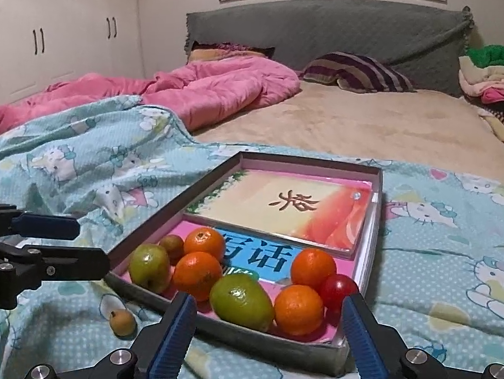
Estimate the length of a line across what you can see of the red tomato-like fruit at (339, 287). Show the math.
True span ≈ 2.7 cm
Edge pixels: (324, 304), (349, 277)
Span in pixels = √((349 - 324)² + (304 - 277)²) = 37 px
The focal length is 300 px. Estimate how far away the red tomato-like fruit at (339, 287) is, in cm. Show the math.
Depth = focal length · true span / span in pixels = 300 · 2.7 / 37 = 21.9 cm
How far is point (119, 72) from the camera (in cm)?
231.4
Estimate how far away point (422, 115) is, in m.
0.866
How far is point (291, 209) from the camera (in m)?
0.344
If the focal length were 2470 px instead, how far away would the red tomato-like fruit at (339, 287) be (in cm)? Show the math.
Depth = focal length · true span / span in pixels = 2470 · 2.7 / 37 = 180.2 cm
